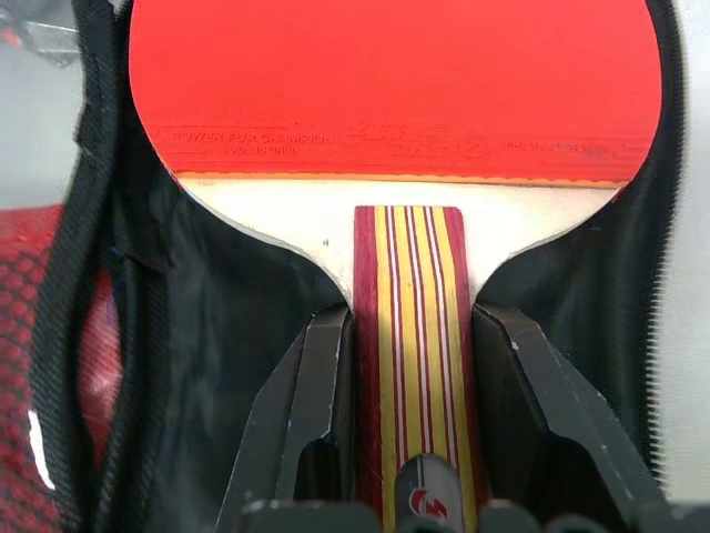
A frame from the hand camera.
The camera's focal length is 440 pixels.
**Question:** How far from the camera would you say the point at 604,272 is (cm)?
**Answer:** Roughly 12.1 cm.

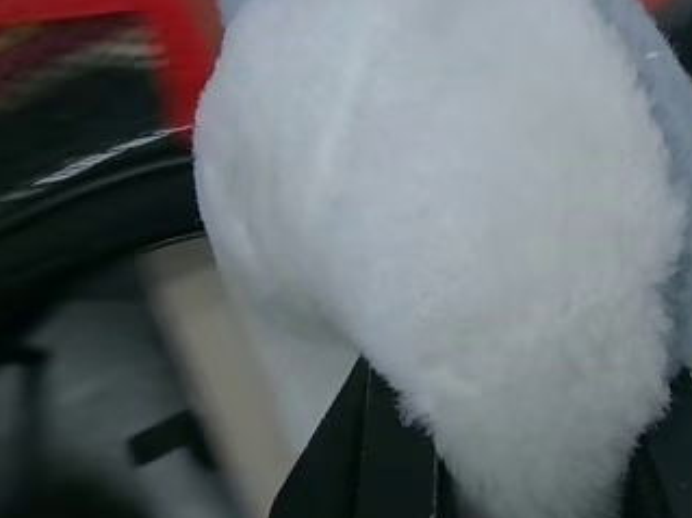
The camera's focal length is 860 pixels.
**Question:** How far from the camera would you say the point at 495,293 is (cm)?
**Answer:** Roughly 6.3 cm.

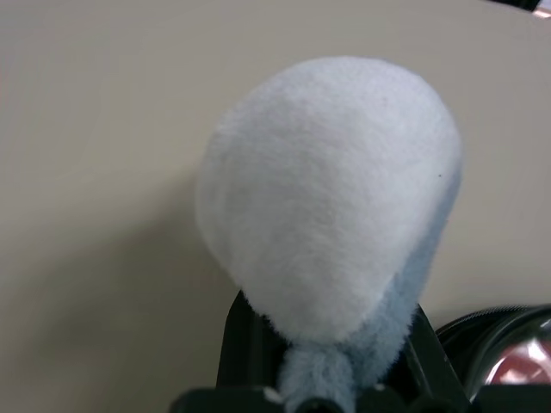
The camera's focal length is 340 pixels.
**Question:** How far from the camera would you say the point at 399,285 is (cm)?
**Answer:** Roughly 6.2 cm.

